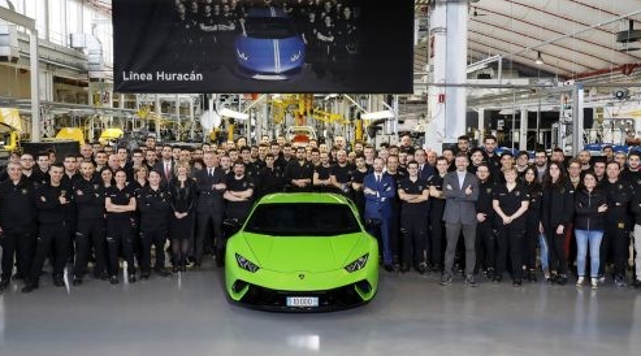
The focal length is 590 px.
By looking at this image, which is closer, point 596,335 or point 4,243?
point 596,335

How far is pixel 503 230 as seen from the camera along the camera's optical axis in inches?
261

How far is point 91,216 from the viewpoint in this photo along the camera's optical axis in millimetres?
6553

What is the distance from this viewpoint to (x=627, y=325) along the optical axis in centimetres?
525

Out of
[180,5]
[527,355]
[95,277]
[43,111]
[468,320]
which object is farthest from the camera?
[43,111]

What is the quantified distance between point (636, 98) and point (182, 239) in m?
19.3

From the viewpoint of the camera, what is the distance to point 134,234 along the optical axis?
7042mm

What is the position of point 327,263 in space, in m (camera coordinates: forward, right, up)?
(5.38, 0.06, -0.78)

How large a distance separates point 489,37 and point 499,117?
1056cm

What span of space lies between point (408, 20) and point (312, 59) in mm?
1467

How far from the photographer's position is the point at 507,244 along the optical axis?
6.73m

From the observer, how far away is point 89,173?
6.56 m

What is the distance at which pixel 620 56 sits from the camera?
2141 cm

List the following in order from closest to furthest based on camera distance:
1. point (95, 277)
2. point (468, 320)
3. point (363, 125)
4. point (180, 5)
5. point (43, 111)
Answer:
point (468, 320) → point (95, 277) → point (180, 5) → point (43, 111) → point (363, 125)

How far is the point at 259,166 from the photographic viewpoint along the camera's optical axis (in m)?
8.90

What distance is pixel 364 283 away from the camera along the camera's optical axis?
18.0 ft

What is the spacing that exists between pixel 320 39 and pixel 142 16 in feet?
8.04

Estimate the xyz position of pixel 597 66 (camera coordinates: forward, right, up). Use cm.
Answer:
(2440, 1163, 467)

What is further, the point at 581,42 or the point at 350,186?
the point at 581,42

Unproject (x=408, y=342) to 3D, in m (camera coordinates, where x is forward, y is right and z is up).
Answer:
(4.84, 0.73, -1.35)

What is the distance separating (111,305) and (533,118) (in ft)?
98.2

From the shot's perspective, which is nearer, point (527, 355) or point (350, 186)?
point (527, 355)

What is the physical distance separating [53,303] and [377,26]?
536 cm
